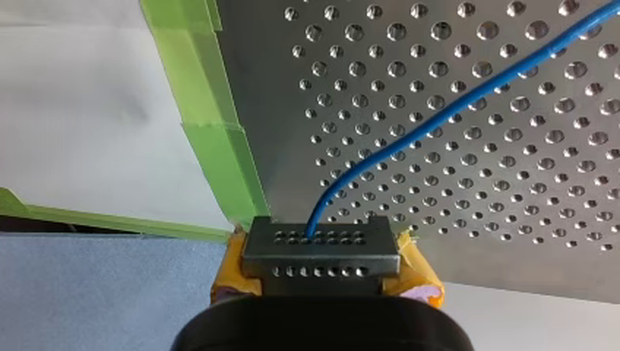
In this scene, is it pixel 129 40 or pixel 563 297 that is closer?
pixel 129 40

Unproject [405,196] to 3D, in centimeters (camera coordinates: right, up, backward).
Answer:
(6.3, -0.6, -29.6)

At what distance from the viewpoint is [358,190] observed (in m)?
0.30

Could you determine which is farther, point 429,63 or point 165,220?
point 165,220

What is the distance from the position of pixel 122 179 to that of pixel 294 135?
0.18 metres

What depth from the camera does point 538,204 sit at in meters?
0.27

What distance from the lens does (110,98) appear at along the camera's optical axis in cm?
29.9

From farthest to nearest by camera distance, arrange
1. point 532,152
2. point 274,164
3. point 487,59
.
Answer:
1. point 274,164
2. point 532,152
3. point 487,59

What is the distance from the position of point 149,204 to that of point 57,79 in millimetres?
130

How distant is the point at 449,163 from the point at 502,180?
33 millimetres

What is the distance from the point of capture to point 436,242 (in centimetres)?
32.5

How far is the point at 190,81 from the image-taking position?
0.873 ft

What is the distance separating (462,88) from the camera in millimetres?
226

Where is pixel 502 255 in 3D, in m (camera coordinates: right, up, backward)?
(0.137, -0.048, -0.318)

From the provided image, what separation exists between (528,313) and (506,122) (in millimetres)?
212

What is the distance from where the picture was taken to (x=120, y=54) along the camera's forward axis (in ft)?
0.87

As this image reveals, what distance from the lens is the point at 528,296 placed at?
1.157 ft

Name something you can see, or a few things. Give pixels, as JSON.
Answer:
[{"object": "blue cable", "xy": [440, 119]}]
